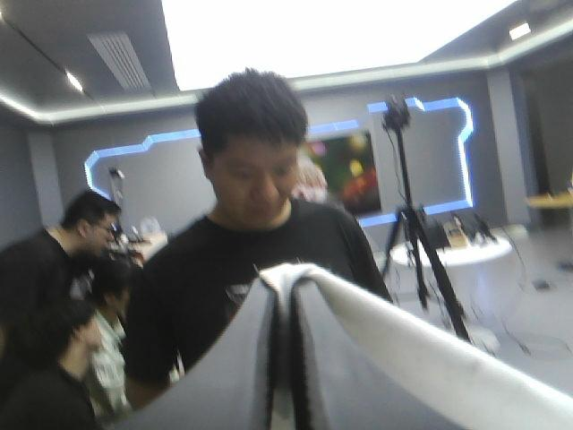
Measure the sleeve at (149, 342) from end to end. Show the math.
Physical size ≈ 13.9 cm
Edge pixels: (149, 277), (149, 382)
Apparent size = 382 - 277 = 105 px
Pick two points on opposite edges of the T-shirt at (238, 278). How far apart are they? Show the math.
Physical size ≈ 34.9 cm
Edge pixels: (127, 319), (362, 233)
Apparent size = √((362 - 127)² + (319 - 233)²) = 250 px
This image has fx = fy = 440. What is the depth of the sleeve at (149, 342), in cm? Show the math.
Depth = focal length × physical size / apparent size = 440 × 13.9 / 105 = 58.2 cm
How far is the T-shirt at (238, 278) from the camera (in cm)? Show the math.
Depth = focal length × physical size / apparent size = 440 × 34.9 / 250 = 61.4 cm
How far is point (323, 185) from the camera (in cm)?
423.8
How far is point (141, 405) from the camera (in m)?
0.592
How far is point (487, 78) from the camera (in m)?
4.537
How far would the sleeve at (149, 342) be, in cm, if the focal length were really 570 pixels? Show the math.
Depth = focal length × physical size / apparent size = 570 × 13.9 / 105 = 75.5 cm
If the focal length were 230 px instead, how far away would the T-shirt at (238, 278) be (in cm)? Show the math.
Depth = focal length × physical size / apparent size = 230 × 34.9 / 250 = 32.1 cm
